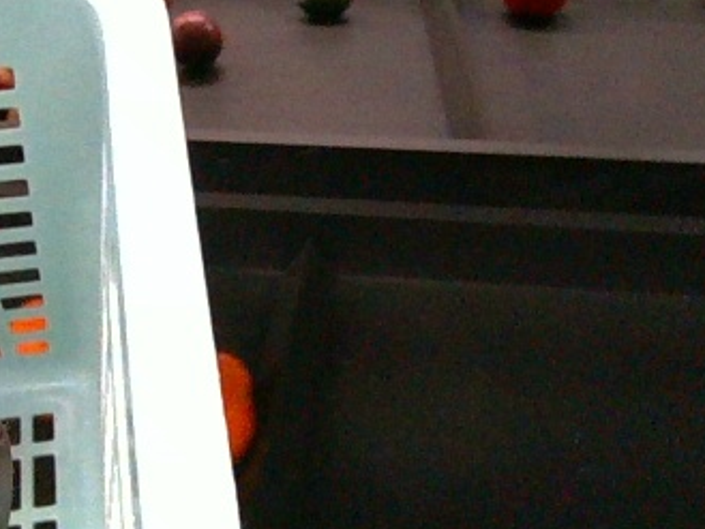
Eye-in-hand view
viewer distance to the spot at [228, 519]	15 cm
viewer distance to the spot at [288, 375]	59 cm
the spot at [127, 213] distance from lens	19 cm
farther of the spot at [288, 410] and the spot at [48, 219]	the spot at [288, 410]
